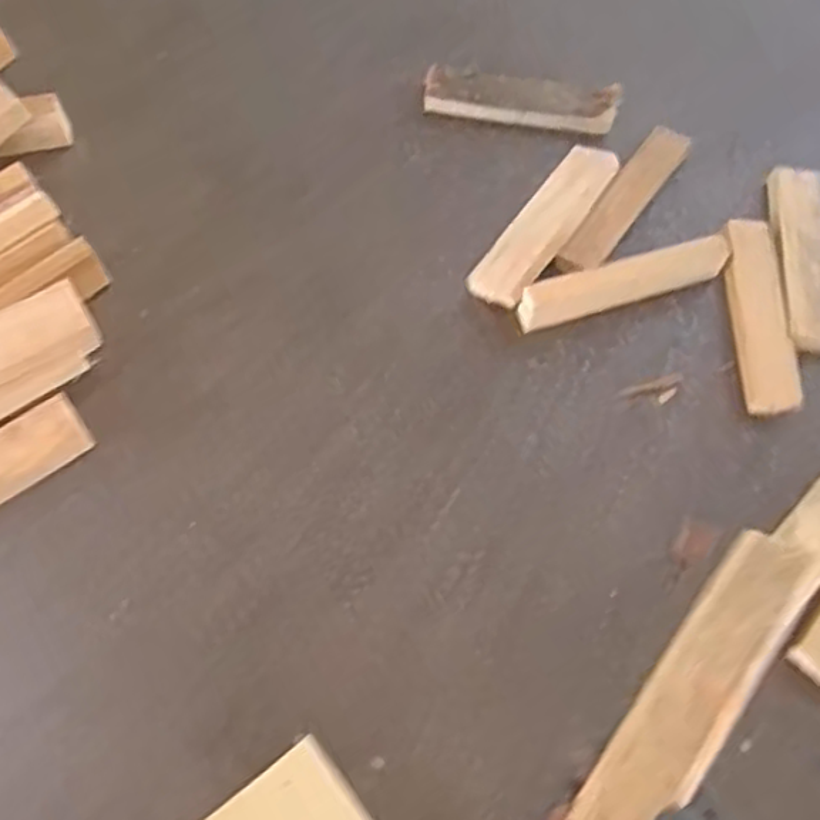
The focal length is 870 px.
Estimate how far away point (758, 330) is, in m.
0.638
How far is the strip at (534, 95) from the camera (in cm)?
72.4
